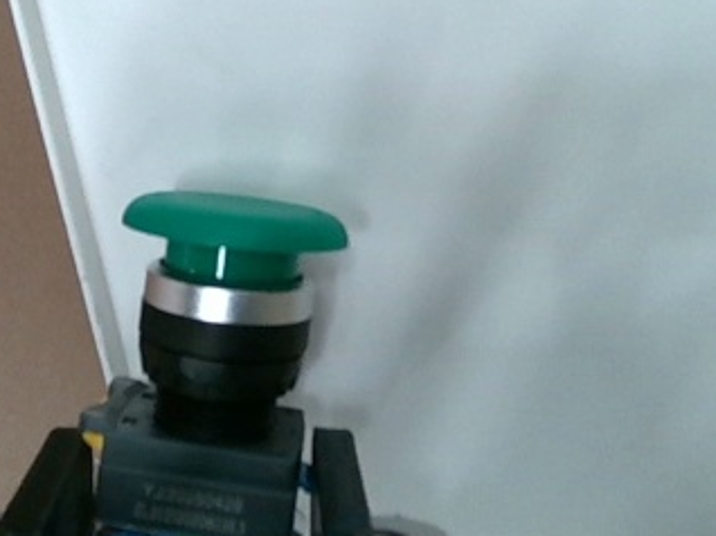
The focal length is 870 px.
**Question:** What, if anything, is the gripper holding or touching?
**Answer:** A green push-button switch.

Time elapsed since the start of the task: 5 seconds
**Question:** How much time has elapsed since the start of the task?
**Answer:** 5 seconds.

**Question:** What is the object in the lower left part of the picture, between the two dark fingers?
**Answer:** It is a push button with a green mushroom-shaped cap, a silver ring and a black body.

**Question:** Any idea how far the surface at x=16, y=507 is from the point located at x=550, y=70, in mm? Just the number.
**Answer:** 124

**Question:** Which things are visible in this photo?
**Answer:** The photo shows a green push button with a black body, two dark gripper fingers, a white surface and a brown area at the left edge.

